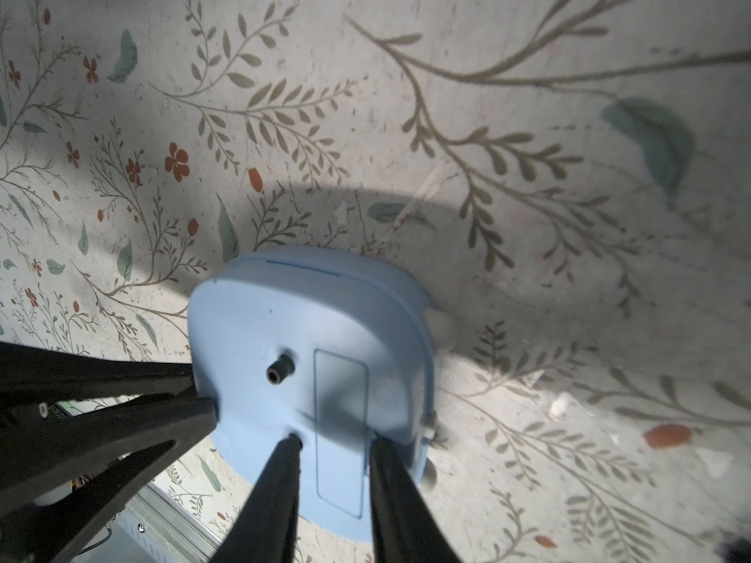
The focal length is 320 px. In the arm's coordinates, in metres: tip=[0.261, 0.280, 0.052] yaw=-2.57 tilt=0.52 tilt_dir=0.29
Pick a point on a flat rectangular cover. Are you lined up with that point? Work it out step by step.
Flat rectangular cover: at (341, 414)
Spot straight below the gripper: (346, 442)
Offset right in the image: about -0.002 m
Offset up in the image: about 0.010 m
Image right, in the arm's axes = (cos(yaw), sin(yaw)) = (cos(-2.57), sin(-2.57)) = (-0.841, -0.541)
Image up, in the arm's axes = (-sin(yaw), cos(yaw)) = (0.541, -0.841)
Move = offset right * image right + offset up * image up = -0.002 * (-0.841, -0.541) + 0.010 * (0.541, -0.841) = (0.007, -0.007) m
Target = tip + move = (0.261, 0.280) + (0.007, -0.007) = (0.268, 0.273) m
Length of the move = sqrt(0.007^2 + (-0.007)^2) = 0.010 m
Lined up (within 0.02 m)? 0.010 < 0.02, so yes
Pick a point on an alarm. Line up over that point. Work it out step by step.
Alarm: at (313, 331)
Spot straight below the gripper: (346, 442)
Offset right in the image: about -0.011 m
Offset up in the image: about 0.034 m
Image right, in the arm's axes = (cos(yaw), sin(yaw)) = (cos(-2.57), sin(-2.57)) = (-0.841, -0.541)
Image up, in the arm's axes = (-sin(yaw), cos(yaw)) = (0.541, -0.841)
Move = offset right * image right + offset up * image up = -0.011 * (-0.841, -0.541) + 0.034 * (0.541, -0.841) = (0.028, -0.023) m
Target = tip + move = (0.261, 0.280) + (0.028, -0.023) = (0.289, 0.257) m
Length of the move = sqrt(0.028^2 + (-0.023)^2) = 0.036 m
Lined up before moving (within 0.02 m)? 0.036 >= 0.02, so no
